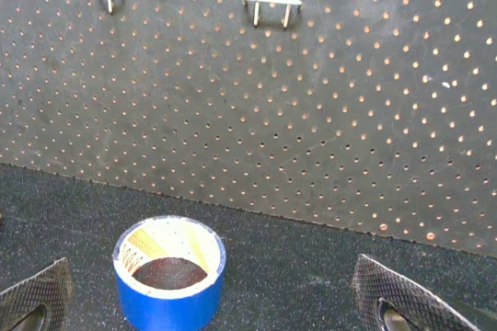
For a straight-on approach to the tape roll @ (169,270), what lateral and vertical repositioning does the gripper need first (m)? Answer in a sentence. The sideways and vertical offset from the gripper's axis to the tape roll @ (169,270) is 0.044 m left and 0.150 m down.
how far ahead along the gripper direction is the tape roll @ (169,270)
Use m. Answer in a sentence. Depth-wise, along the approach, the tape roll @ (169,270) lies in front of the fingers by 0.134 m.
